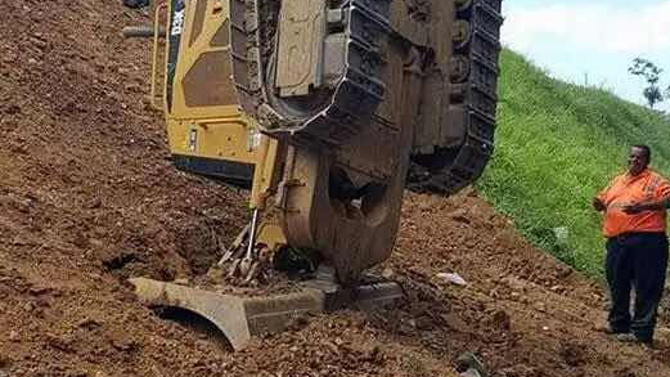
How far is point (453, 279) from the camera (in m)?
7.471
